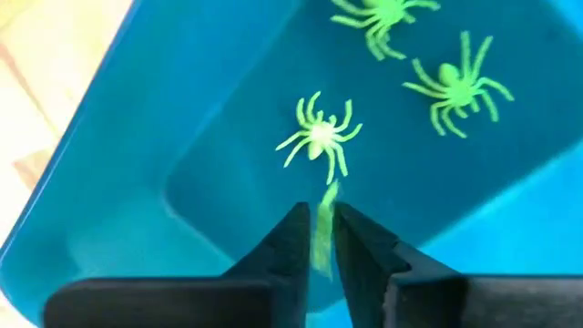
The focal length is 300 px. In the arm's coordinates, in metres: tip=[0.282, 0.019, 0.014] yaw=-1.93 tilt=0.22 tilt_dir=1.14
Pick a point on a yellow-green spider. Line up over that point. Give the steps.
Yellow-green spider: at (322, 138)
Going straight down, the gripper lands at: (332, 190)
Gap right in the picture ≈ -0.005 m
Gap up in the picture ≈ 0.024 m
Picture right, in the arm's axes = (cos(yaw), sin(yaw)) = (cos(-1.93), sin(-1.93)) = (-0.352, -0.936)
Picture up, in the arm's axes = (-sin(yaw), cos(yaw)) = (0.936, -0.352)
Move = gap right · picture right + gap up · picture up = -0.005 · (-0.352, -0.936) + 0.024 · (0.936, -0.352) = (0.024, -0.004) m
Goal = tip + move = (0.282, 0.019) + (0.024, -0.004) = (0.306, 0.015) m
Distance to move = √(0.024² + (-0.004)²) = 0.024 m
Lined up already (within 0.02 m)? 0.024 ≥ 0.02, so no
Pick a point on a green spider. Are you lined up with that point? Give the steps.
Green spider: at (460, 87)
Going straight down, the gripper lands at: (332, 190)
Gap right in the picture ≈ 0.044 m
Gap up in the picture ≈ 0.045 m
Picture right, in the arm's axes = (cos(yaw), sin(yaw)) = (cos(-1.93), sin(-1.93)) = (-0.352, -0.936)
Picture up, in the arm's axes = (-sin(yaw), cos(yaw)) = (0.936, -0.352)
Move = gap right · picture right + gap up · picture up = 0.044 · (-0.352, -0.936) + 0.045 · (0.936, -0.352) = (0.027, -0.057) m
Goal = tip + move = (0.282, 0.019) + (0.027, -0.057) = (0.309, -0.038) m
Distance to move = √(0.027² + (-0.057)²) = 0.063 m
Lined up (within 0.02 m)? 0.063 ≥ 0.02, so no
